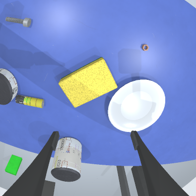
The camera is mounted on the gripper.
lateral delta fingertips to the can at [67, 160]
Measure in centimeters. Leave out the unit. Use signs: + is right.
-6.3
camera image wise should i go up or down to be aiming at the can at [67, 160]
down
The bolt is the target. How far do I shift sideways and vertically to align? Measure in centimeters. Leave out the unit. Positive means right and up.
(-13.5, 12.2)
Left or right of the gripper: the sponge?
left
Along the approach direction, how far must the gripper still advance to reach the nut? Measure in centimeters. Leave out the unit.
17.4
my fingertips and the plate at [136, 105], less than 40 centimetres apart?
Yes
would 9 centimetres of forward travel leave the gripper short of the bolt
Yes
Robot self-check: advance 20 centimetres in gripper direction; still short of the can at [67, 160]?
No
